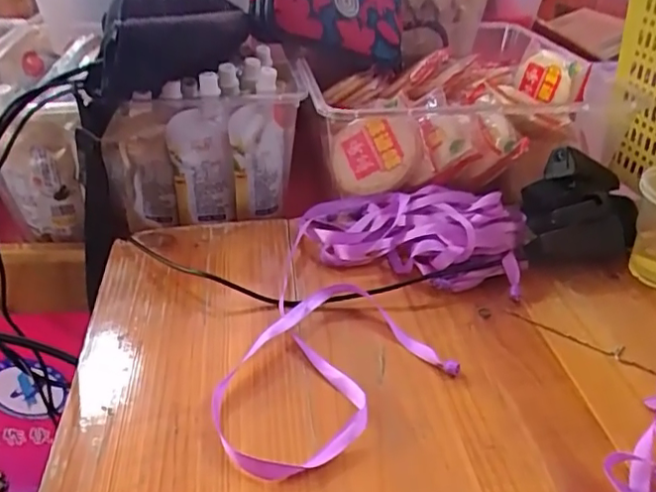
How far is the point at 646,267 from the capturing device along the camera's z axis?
451 millimetres

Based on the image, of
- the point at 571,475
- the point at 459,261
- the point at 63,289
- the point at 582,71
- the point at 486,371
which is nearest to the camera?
the point at 571,475

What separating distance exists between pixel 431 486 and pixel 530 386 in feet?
0.33

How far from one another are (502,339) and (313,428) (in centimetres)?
14.7

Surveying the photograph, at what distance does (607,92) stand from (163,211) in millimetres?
462

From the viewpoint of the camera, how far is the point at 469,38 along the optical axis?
2.955 ft

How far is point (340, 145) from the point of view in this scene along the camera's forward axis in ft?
1.93

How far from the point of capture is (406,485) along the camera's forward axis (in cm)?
30.1

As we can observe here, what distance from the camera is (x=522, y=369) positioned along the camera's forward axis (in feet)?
1.22

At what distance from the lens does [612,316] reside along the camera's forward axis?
0.43 meters

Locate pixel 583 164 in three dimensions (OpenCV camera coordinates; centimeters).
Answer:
(22.8, -7.3, 51.7)

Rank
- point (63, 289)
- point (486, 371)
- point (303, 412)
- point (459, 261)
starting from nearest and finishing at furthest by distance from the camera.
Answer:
point (303, 412)
point (486, 371)
point (459, 261)
point (63, 289)

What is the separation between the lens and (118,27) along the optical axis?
47.5 centimetres

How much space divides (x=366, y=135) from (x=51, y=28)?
42.9 cm

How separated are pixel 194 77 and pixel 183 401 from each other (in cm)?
29.8

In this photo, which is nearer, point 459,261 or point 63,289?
point 459,261

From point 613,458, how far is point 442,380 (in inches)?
3.95

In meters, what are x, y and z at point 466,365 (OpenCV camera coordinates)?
(0.090, 0.078, 0.377)

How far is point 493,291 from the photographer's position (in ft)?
1.41

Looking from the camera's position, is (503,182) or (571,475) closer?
(571,475)

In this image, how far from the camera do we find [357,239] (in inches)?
18.48

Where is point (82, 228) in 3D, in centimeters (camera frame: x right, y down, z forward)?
(-22.7, -1.6, 53.6)

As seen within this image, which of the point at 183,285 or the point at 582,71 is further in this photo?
the point at 582,71
